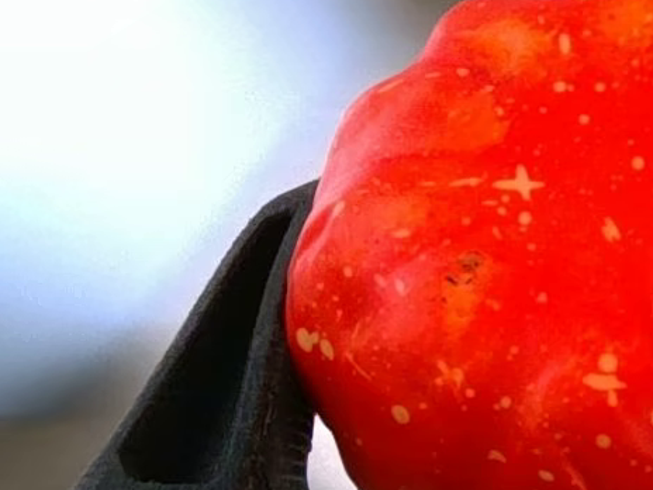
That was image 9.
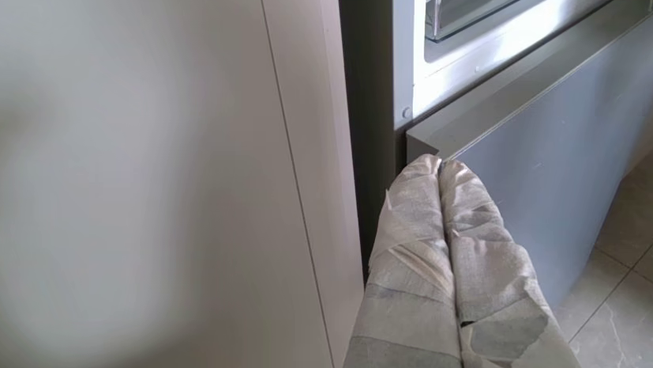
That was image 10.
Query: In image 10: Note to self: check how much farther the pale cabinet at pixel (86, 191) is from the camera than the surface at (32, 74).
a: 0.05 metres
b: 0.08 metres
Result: a: 0.05 metres
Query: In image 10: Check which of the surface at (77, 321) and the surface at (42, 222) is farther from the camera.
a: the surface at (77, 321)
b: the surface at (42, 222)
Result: a: the surface at (77, 321)
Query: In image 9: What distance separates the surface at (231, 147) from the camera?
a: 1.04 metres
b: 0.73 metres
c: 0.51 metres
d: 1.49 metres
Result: a: 1.04 metres
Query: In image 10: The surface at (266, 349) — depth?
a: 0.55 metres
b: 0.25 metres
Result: a: 0.55 metres
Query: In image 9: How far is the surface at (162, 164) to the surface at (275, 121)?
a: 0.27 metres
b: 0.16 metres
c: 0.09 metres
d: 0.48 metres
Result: b: 0.16 metres
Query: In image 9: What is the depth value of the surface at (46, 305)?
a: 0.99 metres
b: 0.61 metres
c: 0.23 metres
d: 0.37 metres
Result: a: 0.99 metres
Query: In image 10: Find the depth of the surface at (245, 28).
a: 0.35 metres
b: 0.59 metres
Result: a: 0.35 metres
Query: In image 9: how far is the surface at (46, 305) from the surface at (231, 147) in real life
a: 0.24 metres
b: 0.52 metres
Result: a: 0.24 metres
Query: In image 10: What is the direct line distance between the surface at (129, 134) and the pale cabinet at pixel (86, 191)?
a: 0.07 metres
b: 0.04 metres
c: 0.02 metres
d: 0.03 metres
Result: b: 0.04 metres
